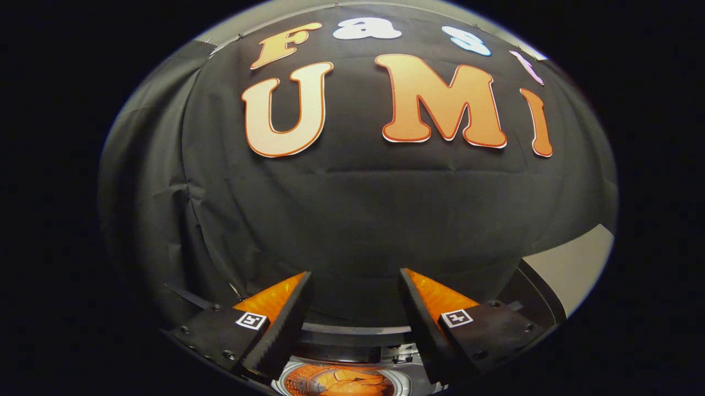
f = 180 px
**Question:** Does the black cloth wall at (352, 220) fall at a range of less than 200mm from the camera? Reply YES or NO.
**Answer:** NO

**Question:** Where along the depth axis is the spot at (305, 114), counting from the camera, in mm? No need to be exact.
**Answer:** 399

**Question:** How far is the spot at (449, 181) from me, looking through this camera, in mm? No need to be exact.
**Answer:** 401

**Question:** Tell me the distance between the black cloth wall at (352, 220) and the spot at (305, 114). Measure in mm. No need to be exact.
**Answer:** 346

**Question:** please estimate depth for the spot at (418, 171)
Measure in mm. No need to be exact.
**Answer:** 405

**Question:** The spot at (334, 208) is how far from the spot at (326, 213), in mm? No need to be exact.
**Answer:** 29

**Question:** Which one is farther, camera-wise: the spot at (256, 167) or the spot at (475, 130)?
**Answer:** spot at (256, 167)

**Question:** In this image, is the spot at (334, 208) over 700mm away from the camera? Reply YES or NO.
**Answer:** NO

